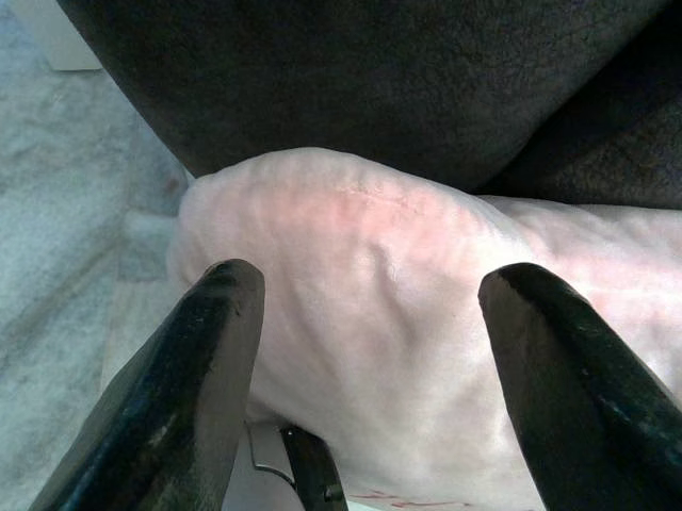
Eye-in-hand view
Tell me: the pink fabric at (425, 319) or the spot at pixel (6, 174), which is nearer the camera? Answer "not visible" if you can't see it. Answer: The pink fabric at (425, 319)
